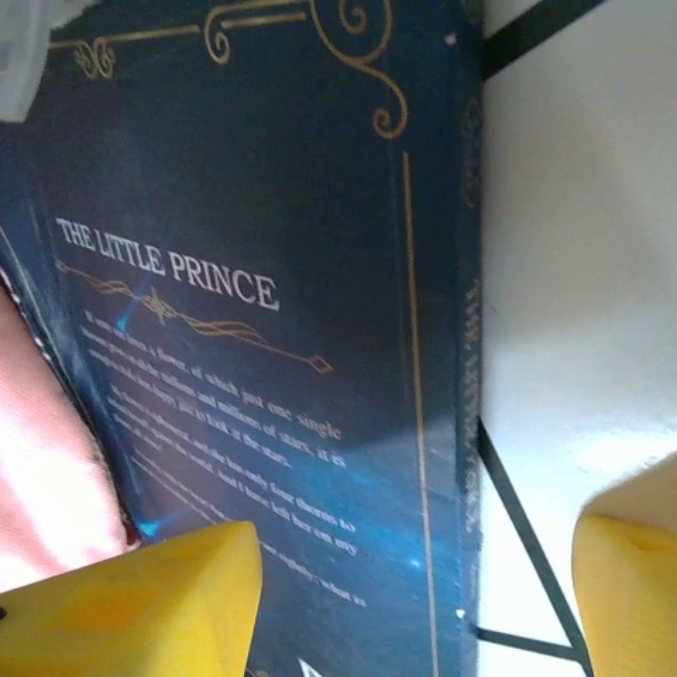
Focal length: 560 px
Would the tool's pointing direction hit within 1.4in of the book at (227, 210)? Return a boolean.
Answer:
False
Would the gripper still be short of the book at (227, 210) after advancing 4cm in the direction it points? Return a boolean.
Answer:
False
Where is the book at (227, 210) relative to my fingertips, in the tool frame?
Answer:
Left by 1.2in; up by 2.0in; forward by 1.0in
